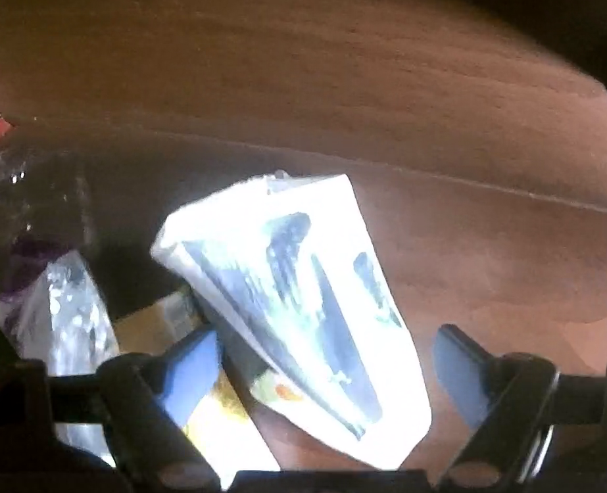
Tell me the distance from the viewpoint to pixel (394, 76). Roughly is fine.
Along the camera's viewing axis, pixel (394, 76) is 21 cm out.
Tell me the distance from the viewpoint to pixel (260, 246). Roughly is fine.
Along the camera's viewing axis, pixel (260, 246) is 18 cm out.
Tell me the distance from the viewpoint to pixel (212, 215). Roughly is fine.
Along the camera's viewing axis, pixel (212, 215) is 18 cm out.
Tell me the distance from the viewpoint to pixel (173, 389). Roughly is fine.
Along the camera's viewing axis, pixel (173, 389) is 10 cm out.
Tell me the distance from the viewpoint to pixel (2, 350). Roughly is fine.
Along the camera's viewing axis, pixel (2, 350) is 18 cm out.
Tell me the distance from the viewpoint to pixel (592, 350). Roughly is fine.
Along the camera's viewing axis, pixel (592, 350) is 21 cm out.
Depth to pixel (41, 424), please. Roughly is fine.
Looking through the camera, pixel (41, 424) is about 7 cm away.
